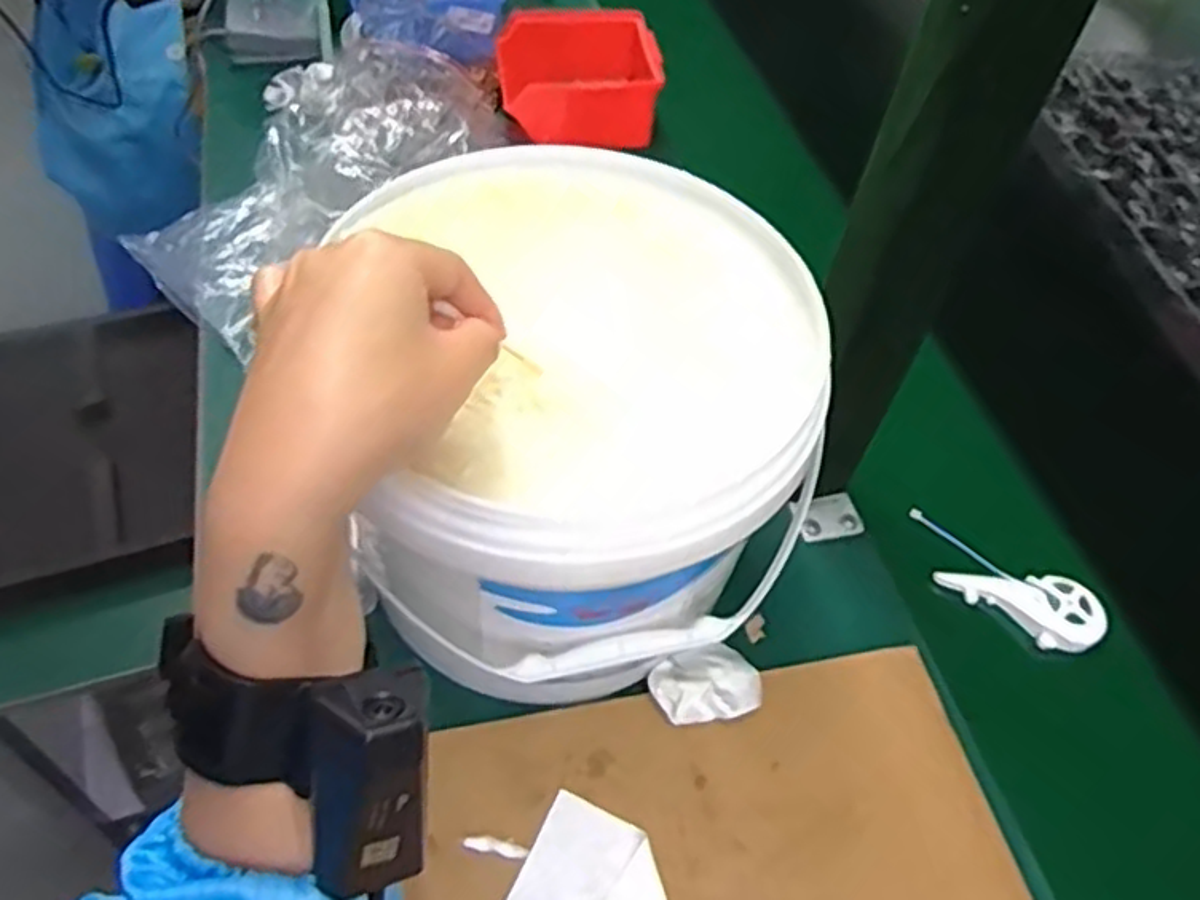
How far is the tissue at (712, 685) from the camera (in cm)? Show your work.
Endpoints: (647, 686), (762, 686)
Actual size ≈ 6.0 cm
Size in the image = 762 - 647 = 115 px
Focal length ≈ 910 px
Distance from the camera = focal length * actual size / size in the image = 910 * 6.0 / 115 = 47.5 cm
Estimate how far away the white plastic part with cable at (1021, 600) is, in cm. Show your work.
Endpoints: (910, 517), (1105, 608)
Actual size ≈ 13.0 cm
Size in the image = sqrt((1105 - 910)^2 + (608 - 517)^2) = 215 px
Distance from the camera = focal length * actual size / size in the image = 910 * 13.0 / 215 = 55.0 cm
